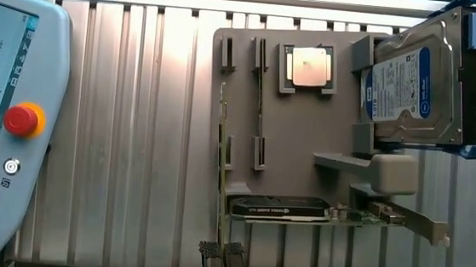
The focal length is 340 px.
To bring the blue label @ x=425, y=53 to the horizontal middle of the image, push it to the left.
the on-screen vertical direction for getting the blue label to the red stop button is down
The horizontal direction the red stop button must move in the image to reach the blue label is right.
